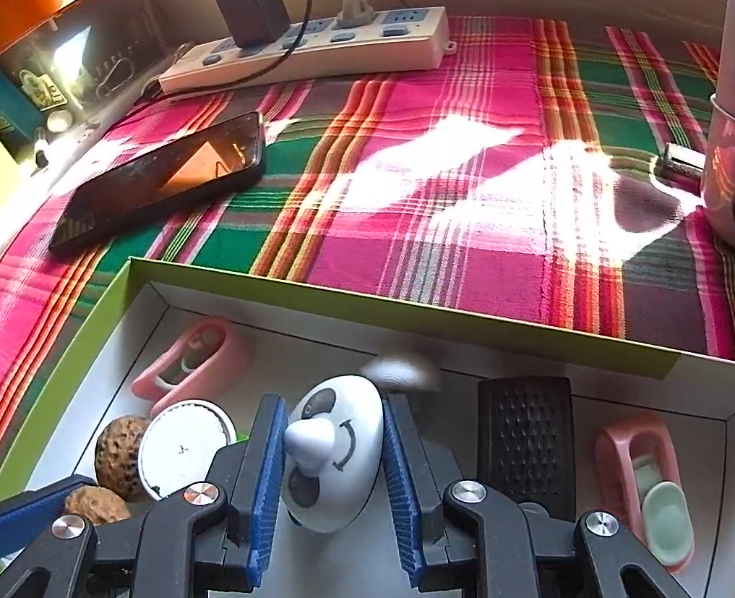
Query: Along the viewing direction, how far away is the point at [506, 301]?
[A] 6.5 cm
[B] 10.2 cm
[C] 16.0 cm
[D] 4.2 cm
Result: C
Query: The point at [561, 481] or the point at [525, 148], farther from camera?
[A] the point at [561, 481]
[B] the point at [525, 148]
Result: B
Query: Nearer to camera: the point at [287, 562], or the point at [239, 42]?
[A] the point at [239, 42]
[B] the point at [287, 562]
Result: B
Query: Is it more than 10 cm from the camera to the point at [82, 522]?
[A] No
[B] Yes
Result: A
